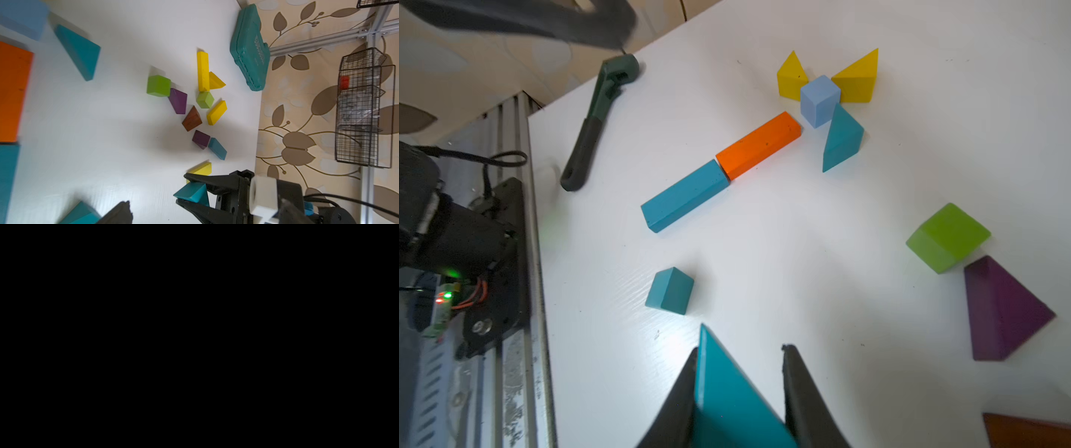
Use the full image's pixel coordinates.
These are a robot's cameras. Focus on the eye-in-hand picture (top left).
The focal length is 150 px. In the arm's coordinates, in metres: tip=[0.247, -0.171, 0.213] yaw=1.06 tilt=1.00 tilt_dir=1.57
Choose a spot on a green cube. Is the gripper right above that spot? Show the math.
Green cube: pixel (158, 86)
Where the gripper would land: (91, 158)
Gap right in the picture ≈ 0.088 m
Gap up in the picture ≈ 0.102 m
Picture right, in the arm's axes = (cos(yaw), sin(yaw)) = (cos(1.06), sin(1.06)) = (0.489, 0.872)
Picture up, in the arm's axes = (-sin(yaw), cos(yaw)) = (-0.872, 0.489)
Move = gap right × picture right + gap up × picture up = 0.088 × (0.489, 0.872) + 0.102 × (-0.872, 0.489) = (-0.046, 0.127) m
Goal = tip + move = (0.247, -0.171) + (-0.046, 0.127) = (0.201, -0.044) m
Length of the move = √((-0.046)² + 0.127²) = 0.135 m
Lined up (within 0.02 m)? 0.135 ≥ 0.02, so no
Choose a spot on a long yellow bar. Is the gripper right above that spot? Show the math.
Long yellow bar: pixel (202, 71)
Where the gripper would land: (91, 158)
Gap right in the picture ≈ 0.229 m
Gap up in the picture ≈ 0.159 m
Picture right, in the arm's axes = (cos(yaw), sin(yaw)) = (cos(1.06), sin(1.06)) = (0.489, 0.872)
Picture up, in the arm's axes = (-sin(yaw), cos(yaw)) = (-0.872, 0.489)
Move = gap right × picture right + gap up × picture up = 0.229 × (0.489, 0.872) + 0.159 × (-0.872, 0.489) = (-0.027, 0.277) m
Goal = tip + move = (0.247, -0.171) + (-0.027, 0.277) = (0.220, 0.106) m
Length of the move = √((-0.027)² + 0.277²) = 0.278 m
Lined up (within 0.02 m)? 0.278 ≥ 0.02, so no
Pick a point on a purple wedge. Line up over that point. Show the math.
Purple wedge: pixel (178, 101)
Where the gripper would land: (91, 158)
Gap right in the picture ≈ 0.138 m
Gap up in the picture ≈ 0.082 m
Picture right, in the arm's axes = (cos(yaw), sin(yaw)) = (cos(1.06), sin(1.06)) = (0.489, 0.872)
Picture up, in the arm's axes = (-sin(yaw), cos(yaw)) = (-0.872, 0.489)
Move = gap right × picture right + gap up × picture up = 0.138 × (0.489, 0.872) + 0.082 × (-0.872, 0.489) = (-0.004, 0.160) m
Goal = tip + move = (0.247, -0.171) + (-0.004, 0.160) = (0.243, -0.011) m
Length of the move = √((-0.004)² + 0.160²) = 0.160 m
Already lined up (within 0.02 m)? 0.160 ≥ 0.02, so no
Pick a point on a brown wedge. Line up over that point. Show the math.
Brown wedge: pixel (192, 119)
Where the gripper would land: (91, 158)
Gap right in the picture ≈ 0.191 m
Gap up in the picture ≈ 0.048 m
Picture right, in the arm's axes = (cos(yaw), sin(yaw)) = (cos(1.06), sin(1.06)) = (0.489, 0.872)
Picture up, in the arm's axes = (-sin(yaw), cos(yaw)) = (-0.872, 0.489)
Move = gap right × picture right + gap up × picture up = 0.191 × (0.489, 0.872) + 0.048 × (-0.872, 0.489) = (0.052, 0.190) m
Goal = tip + move = (0.247, -0.171) + (0.052, 0.190) = (0.299, 0.019) m
Length of the move = √(0.052² + 0.190²) = 0.197 m
Already lined up (within 0.02 m)? 0.197 ≥ 0.02, so no
